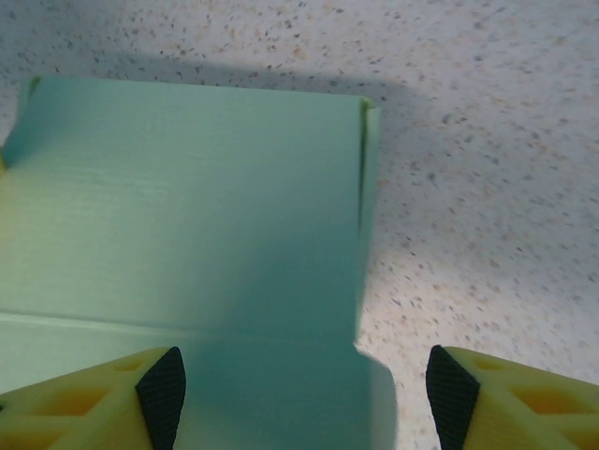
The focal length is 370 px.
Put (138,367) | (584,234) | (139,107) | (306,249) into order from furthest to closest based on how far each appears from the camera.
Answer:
1. (584,234)
2. (139,107)
3. (306,249)
4. (138,367)

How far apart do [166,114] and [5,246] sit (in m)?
0.076

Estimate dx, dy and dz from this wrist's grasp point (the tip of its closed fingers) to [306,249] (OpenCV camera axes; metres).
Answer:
(0.001, -0.027, 0.040)

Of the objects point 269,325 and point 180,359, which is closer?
point 180,359

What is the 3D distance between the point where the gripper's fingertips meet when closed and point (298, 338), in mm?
28

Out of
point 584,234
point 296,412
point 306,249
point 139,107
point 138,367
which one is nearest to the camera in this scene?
point 138,367

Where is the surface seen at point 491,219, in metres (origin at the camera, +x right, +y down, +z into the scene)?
(0.101, -0.005, 0.192)

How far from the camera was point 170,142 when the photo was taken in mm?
148

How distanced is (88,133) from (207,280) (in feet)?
0.263

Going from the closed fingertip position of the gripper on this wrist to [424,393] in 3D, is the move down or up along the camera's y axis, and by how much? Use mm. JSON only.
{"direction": "down", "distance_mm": 52}

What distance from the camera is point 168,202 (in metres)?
0.137

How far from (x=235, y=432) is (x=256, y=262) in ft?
0.176

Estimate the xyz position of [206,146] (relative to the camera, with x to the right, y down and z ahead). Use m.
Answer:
(-0.038, -0.033, 0.148)

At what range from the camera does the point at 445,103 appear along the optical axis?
0.193m

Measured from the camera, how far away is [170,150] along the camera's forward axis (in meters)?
0.146

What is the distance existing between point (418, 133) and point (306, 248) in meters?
0.103

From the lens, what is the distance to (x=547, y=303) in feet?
0.626

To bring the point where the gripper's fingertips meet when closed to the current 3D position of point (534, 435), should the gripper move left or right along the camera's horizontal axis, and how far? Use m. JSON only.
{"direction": "right", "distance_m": 0.033}

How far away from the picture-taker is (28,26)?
7.86 inches

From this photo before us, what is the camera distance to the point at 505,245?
0.192 metres

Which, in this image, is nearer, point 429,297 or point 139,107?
point 139,107

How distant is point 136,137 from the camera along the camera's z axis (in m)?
0.148

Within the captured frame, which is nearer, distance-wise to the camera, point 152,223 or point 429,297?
point 152,223

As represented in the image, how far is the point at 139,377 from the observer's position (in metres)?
0.073

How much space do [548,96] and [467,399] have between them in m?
0.186

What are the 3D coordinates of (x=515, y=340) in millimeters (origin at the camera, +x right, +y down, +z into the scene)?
(113, 59, 191)

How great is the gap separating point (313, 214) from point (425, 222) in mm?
82
